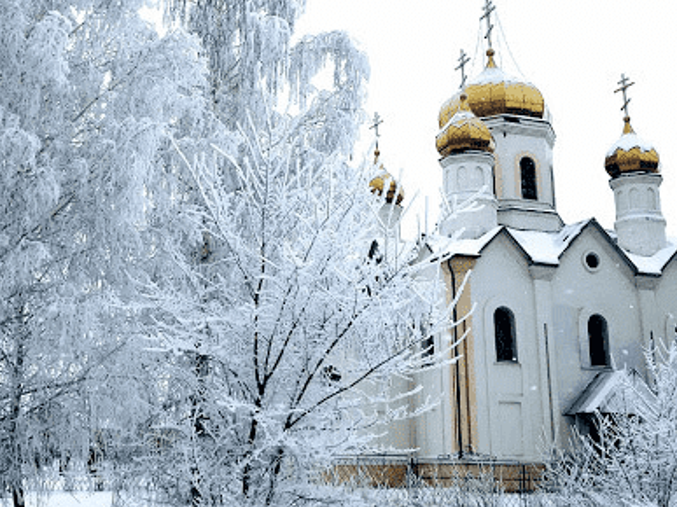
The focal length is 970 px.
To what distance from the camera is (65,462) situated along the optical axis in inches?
380

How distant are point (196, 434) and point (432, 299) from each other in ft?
7.99

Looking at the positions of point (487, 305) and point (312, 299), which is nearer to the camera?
point (312, 299)

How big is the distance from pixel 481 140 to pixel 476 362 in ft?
22.7

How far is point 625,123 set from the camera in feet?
110

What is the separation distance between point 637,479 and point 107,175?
618 centimetres

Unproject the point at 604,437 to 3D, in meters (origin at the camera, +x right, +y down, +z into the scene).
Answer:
(3.18, 2.19, 12.06)

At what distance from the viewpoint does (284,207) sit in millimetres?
8381

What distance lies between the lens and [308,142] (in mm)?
12685

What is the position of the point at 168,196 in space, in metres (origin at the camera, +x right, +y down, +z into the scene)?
(-1.89, -0.63, 10.71)

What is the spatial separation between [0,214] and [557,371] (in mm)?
21064

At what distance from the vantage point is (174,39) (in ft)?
33.0

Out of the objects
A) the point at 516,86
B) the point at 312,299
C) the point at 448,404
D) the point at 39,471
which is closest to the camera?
the point at 312,299

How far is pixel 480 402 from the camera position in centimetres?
2628

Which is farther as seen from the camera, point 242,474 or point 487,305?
point 487,305

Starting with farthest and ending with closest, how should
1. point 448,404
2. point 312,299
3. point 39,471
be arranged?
point 448,404
point 39,471
point 312,299

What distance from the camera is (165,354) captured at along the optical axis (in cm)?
950

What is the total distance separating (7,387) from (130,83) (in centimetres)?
329

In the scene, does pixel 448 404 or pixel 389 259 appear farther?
pixel 448 404

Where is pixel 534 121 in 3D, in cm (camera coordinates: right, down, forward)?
(652, -442, 3248)

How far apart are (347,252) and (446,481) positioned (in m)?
17.8

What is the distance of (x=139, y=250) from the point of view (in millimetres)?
10049

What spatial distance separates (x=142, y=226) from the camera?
9.80 m
